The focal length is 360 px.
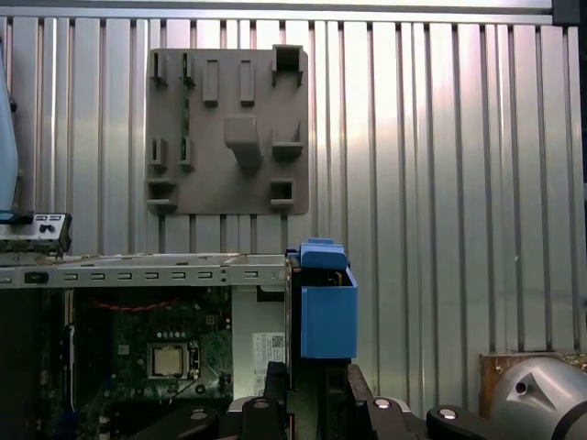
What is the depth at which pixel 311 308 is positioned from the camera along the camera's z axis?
12.8 cm

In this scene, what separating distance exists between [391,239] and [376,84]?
0.687 feet

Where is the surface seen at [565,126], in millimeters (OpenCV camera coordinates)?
(376, -136, 496)

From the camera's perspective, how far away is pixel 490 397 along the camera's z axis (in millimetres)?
467

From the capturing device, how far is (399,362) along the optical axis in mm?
475

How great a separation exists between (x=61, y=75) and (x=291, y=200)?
1.127 ft

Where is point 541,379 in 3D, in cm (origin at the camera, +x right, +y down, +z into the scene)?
(30.3, 18.9, 43.8)

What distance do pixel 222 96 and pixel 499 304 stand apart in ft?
1.504

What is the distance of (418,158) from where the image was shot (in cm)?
48.4

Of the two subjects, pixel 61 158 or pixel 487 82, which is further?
pixel 487 82

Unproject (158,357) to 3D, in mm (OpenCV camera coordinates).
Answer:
(-166, 164, 442)

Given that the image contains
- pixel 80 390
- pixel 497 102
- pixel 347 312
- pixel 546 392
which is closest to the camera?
pixel 347 312

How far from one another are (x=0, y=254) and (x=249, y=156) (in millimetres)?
262

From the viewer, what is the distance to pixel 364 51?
0.489 m

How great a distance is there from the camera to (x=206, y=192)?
463 millimetres

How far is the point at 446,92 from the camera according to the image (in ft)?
1.611

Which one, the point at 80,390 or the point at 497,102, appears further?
the point at 497,102

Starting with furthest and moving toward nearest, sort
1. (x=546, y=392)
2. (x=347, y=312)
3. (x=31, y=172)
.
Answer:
(x=31, y=172)
(x=546, y=392)
(x=347, y=312)

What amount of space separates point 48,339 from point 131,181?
0.218 metres

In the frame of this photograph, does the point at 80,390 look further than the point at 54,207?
No

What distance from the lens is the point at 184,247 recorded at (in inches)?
18.28

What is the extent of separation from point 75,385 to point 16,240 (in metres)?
0.161

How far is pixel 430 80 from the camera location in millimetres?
491
